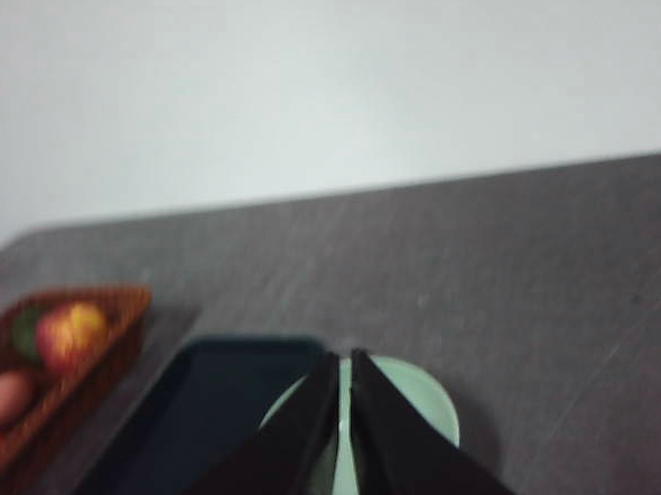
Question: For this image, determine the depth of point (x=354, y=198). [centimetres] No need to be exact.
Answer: 75 centimetres from the camera.

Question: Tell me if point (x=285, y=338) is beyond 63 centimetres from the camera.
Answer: no

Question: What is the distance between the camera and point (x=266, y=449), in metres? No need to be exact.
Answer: Somewhere near 0.08 metres.

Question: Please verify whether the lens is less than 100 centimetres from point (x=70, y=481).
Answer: yes

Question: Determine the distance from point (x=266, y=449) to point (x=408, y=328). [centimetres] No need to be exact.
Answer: 41 centimetres

